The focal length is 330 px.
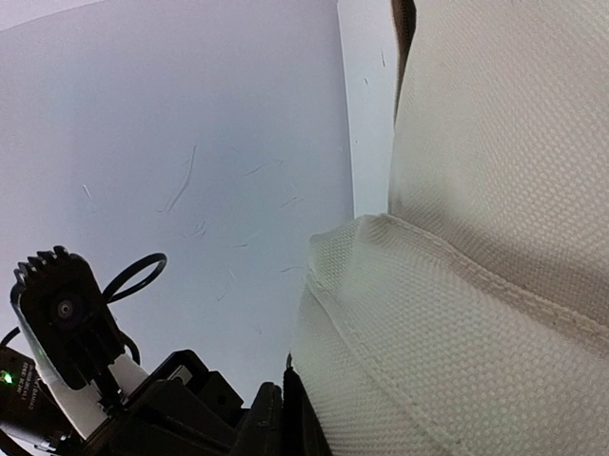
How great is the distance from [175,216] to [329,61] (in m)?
0.375

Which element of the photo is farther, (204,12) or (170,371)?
(204,12)

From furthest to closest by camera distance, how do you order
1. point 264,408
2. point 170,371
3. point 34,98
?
point 34,98 > point 170,371 > point 264,408

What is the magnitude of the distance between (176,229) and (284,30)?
0.393 metres

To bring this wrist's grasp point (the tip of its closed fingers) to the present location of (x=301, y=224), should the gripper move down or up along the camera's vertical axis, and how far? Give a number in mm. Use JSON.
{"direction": "up", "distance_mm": 57}

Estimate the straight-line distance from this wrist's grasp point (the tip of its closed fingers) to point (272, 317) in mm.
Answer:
464

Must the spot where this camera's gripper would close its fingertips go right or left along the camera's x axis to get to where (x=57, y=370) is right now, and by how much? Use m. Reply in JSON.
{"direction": "left", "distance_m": 0.096}

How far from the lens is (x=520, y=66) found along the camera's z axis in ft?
0.217

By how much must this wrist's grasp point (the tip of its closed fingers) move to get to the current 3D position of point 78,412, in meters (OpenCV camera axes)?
(-0.106, 0.036, 0.021)

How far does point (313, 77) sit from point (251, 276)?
355 mm

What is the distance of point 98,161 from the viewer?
479 millimetres

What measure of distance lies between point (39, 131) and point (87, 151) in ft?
0.398

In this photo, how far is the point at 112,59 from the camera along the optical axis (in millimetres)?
468

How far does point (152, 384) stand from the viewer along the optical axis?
13.7 centimetres

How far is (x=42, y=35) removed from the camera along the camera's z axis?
0.433 metres

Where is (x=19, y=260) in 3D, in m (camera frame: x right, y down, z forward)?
(-0.520, 0.060, 0.459)

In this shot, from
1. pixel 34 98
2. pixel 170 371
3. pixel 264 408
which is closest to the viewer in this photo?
pixel 264 408

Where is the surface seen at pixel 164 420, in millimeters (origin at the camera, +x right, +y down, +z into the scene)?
(-55, 79, 111)

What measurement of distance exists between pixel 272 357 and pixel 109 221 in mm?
368

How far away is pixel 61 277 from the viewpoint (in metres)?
0.102

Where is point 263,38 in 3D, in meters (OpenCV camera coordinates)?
(-0.060, -0.333, 0.506)

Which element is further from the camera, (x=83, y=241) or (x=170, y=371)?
(x=83, y=241)

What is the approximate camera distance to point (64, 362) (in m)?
0.098

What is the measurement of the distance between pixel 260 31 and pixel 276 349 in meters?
0.562

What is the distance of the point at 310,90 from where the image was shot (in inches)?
20.64

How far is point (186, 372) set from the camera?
159mm
